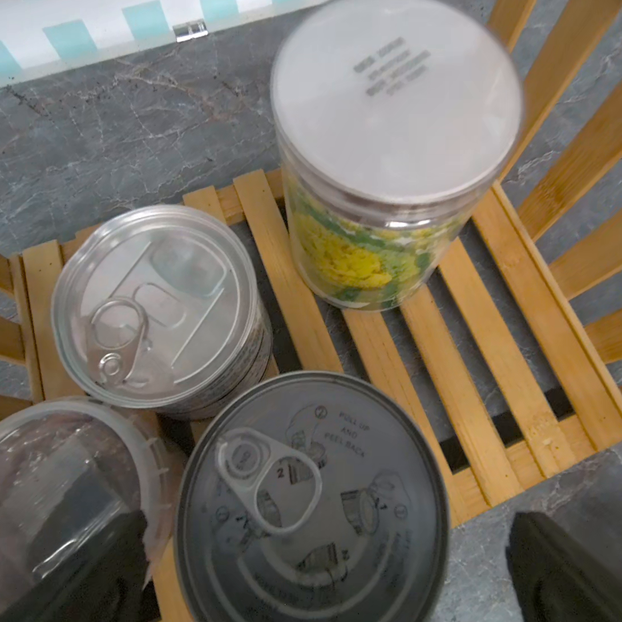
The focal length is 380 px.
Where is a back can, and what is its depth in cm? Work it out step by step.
Position in the image: (154, 304)
Edge pixels: (56, 345), (258, 289)
Apparent size = √((258 − 56)² + (345 − 289)²) = 210 px
True size ≈ 7.4 cm
Distance from the camera = focal length × true size ÷ apparent size = 380 × 7.4 ÷ 210 = 13.4 cm
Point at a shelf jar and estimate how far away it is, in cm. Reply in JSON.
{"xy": [391, 126], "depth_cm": 12.3}
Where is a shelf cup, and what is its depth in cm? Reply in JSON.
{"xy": [36, 512], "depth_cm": 12.1}
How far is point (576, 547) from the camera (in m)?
0.079
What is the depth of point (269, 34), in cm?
29.4
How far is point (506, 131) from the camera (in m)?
0.124
